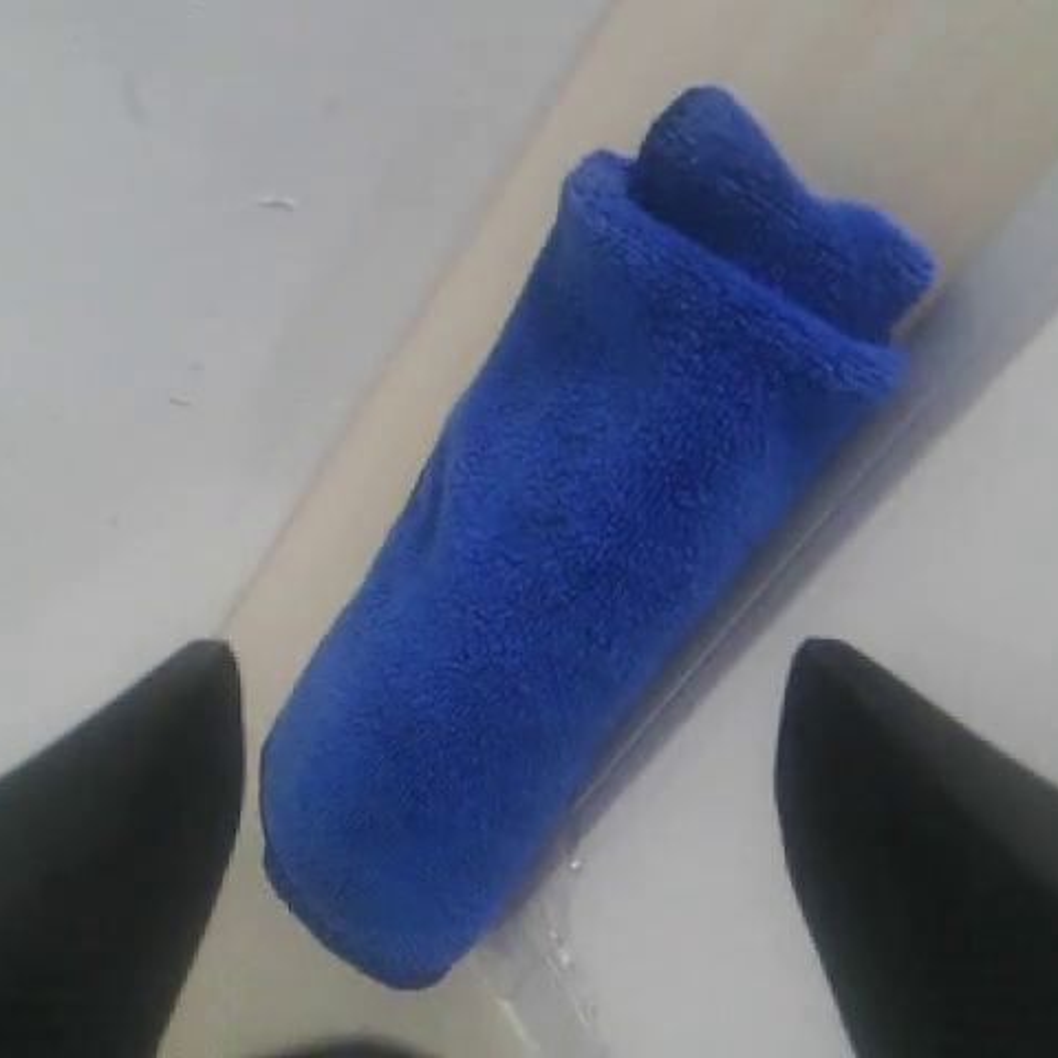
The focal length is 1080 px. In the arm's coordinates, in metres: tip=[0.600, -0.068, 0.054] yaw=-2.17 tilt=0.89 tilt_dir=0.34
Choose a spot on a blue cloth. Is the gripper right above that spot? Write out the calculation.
Blue cloth: at (691, 353)
Going straight down, the gripper lands at: (855, 722)
Gap right in the picture ≈ -0.002 m
Gap up in the picture ≈ 0.053 m
Picture right, in the arm's axes = (cos(yaw), sin(yaw)) = (cos(-2.17), sin(-2.17)) = (-0.564, -0.826)
Picture up, in the arm's axes = (-sin(yaw), cos(yaw)) = (0.826, -0.564)
Move = gap right × picture right + gap up × picture up = -0.002 × (-0.564, -0.826) + 0.053 × (0.826, -0.564) = (0.045, -0.028) m
New position = tip + move = (0.600, -0.068) + (0.045, -0.028) = (0.645, -0.096) m
Distance to move = √(0.045² + (-0.028)²) = 0.053 m
Lined up (within 0.02 m)? 0.053 ≥ 0.02, so no
